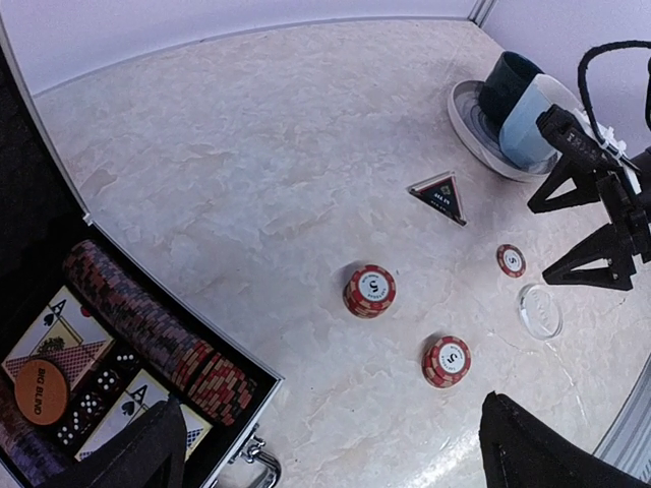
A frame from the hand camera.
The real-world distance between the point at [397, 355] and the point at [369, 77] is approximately 365 mm.
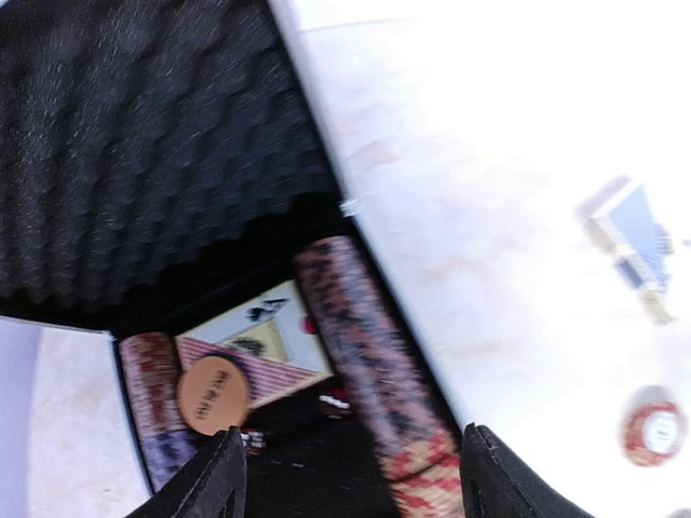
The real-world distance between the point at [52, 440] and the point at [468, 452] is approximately 367 mm.
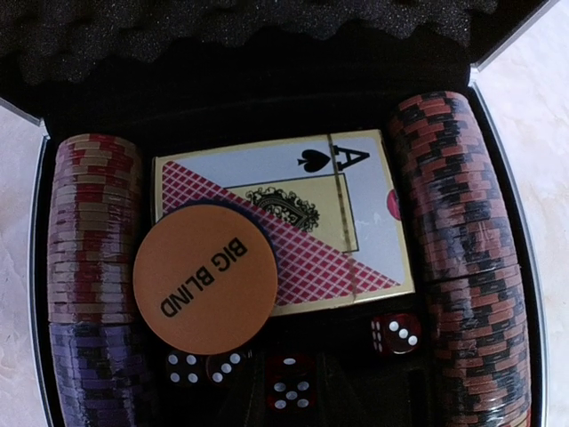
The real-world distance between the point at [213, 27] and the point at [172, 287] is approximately 91 mm.
